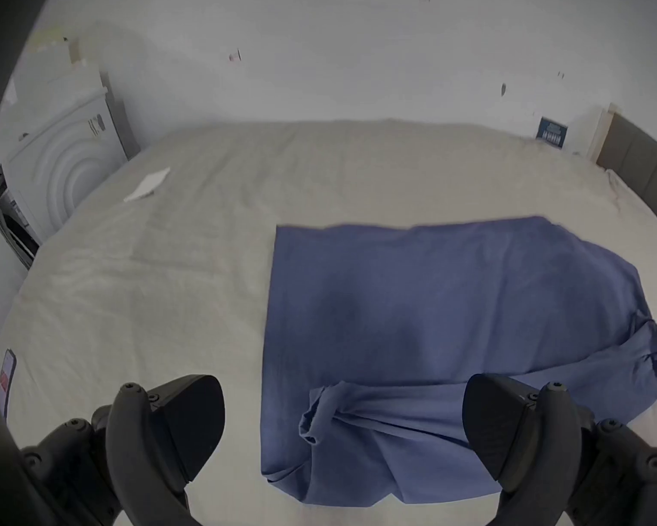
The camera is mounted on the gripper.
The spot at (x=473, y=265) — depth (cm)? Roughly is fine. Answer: Approximately 28 cm.
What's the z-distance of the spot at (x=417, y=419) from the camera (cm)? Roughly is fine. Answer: Approximately 18 cm.
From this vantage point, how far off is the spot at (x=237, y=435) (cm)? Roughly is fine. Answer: Approximately 18 cm.
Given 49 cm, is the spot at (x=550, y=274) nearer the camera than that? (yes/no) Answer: Yes.
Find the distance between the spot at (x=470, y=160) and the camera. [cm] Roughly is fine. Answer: Approximately 49 cm.
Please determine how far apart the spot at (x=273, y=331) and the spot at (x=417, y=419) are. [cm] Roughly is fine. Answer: Approximately 16 cm.
